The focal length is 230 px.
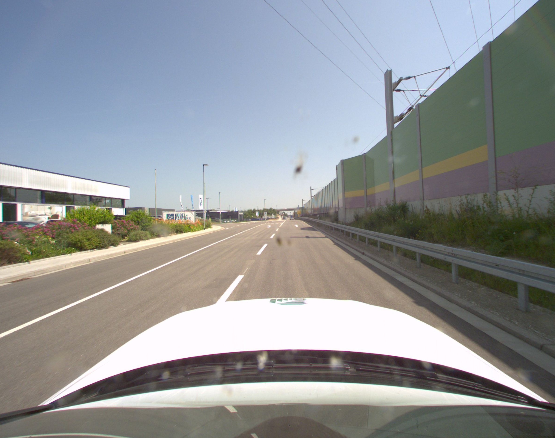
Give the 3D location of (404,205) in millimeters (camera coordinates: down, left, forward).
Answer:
(-732, -6980, 12101)

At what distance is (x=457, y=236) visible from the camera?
23.0 feet

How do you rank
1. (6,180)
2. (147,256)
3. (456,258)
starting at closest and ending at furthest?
(456,258), (147,256), (6,180)

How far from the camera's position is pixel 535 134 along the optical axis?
5.47 m

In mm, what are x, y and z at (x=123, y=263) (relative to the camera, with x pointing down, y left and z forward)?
(1673, 5871, 8920)

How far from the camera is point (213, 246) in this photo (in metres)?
12.0

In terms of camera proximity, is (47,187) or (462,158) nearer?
(462,158)

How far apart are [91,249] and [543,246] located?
16465 mm

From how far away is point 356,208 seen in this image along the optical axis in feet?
65.3

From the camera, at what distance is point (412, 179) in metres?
11.4

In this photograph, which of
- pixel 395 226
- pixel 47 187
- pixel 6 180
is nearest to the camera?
pixel 395 226

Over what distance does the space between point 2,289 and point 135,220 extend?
38.8 feet

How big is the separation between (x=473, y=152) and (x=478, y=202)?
5.53 feet

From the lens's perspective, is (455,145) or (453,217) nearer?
(453,217)

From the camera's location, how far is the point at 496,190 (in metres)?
6.62

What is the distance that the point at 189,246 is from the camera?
1284 cm

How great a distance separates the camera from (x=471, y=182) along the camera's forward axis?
7583 mm

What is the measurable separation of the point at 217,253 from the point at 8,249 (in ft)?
23.5

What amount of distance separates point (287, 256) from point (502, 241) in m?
5.98

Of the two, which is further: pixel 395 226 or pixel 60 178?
pixel 60 178

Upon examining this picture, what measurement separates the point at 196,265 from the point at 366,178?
15.9m

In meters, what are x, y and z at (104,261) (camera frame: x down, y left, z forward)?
(1.74, 7.27, 9.85)

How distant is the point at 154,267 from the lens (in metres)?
7.60
